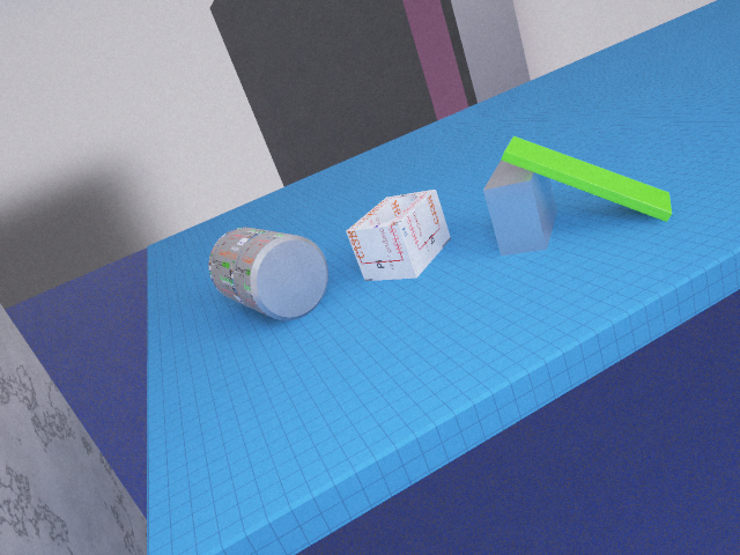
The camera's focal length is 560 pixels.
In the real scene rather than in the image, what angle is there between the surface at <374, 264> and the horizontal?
90 deg
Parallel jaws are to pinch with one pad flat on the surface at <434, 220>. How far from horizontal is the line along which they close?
0 deg
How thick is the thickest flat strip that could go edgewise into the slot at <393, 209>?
3 cm
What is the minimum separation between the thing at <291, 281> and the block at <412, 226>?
3 cm
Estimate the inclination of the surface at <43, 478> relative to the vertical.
0 deg
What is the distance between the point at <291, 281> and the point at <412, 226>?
11 cm
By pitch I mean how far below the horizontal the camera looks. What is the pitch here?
22 deg
